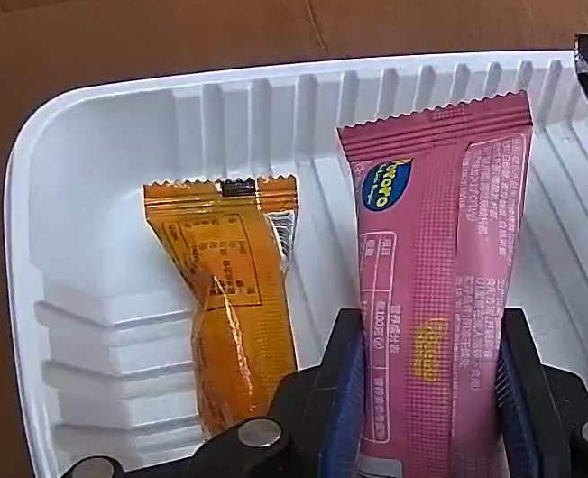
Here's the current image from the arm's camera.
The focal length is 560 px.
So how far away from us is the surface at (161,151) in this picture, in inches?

Roughly 7.0 in.

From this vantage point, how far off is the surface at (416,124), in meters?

I'd say 0.128 m.

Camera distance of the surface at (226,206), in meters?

0.151 m from the camera.

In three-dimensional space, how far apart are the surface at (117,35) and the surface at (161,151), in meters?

Just about 0.070 m.

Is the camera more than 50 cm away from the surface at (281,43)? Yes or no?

No

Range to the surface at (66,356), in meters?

Looks like 0.139 m.

